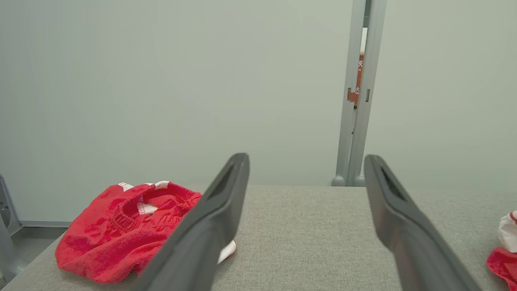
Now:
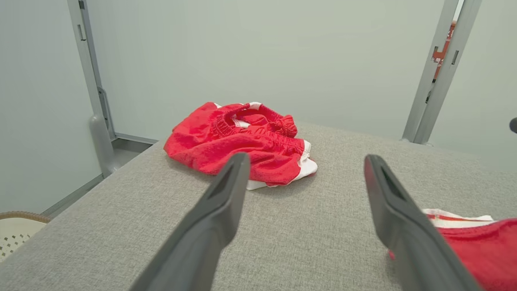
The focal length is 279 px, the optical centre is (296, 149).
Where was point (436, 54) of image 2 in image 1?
[350, 95]
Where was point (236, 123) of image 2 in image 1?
[140, 209]
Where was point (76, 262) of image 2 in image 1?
out of view
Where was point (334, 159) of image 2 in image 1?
[257, 228]
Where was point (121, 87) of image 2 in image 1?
[22, 169]
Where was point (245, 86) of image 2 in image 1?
[166, 148]
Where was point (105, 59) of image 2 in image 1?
out of view
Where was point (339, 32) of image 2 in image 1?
[255, 85]
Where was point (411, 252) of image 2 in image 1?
on the gripper
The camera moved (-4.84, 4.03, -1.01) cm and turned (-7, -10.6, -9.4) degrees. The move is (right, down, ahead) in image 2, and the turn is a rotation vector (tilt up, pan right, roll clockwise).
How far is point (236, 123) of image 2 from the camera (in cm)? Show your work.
Match in image 1: (140, 209)
Lens distortion: small
Without the rotation = (140, 209) rotated by (7, 10.6, 9.4) degrees = (199, 151)
Shift in x = 199 - 236 = -37 px
Pixels from centre = 199 - 296 = -97 px
Depth = (focal length * move right - pixels from centre * move ahead) / shift = (279 * (-4.84) - (-97) * (-1.01)) / (-37) = (-1350.36 - 97.97) / (-37) = -1448.33 / (-37) = 39.1 cm
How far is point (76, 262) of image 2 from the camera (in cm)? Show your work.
Match in image 1: out of view, so can't triangulate
Depth: about 23.1 cm
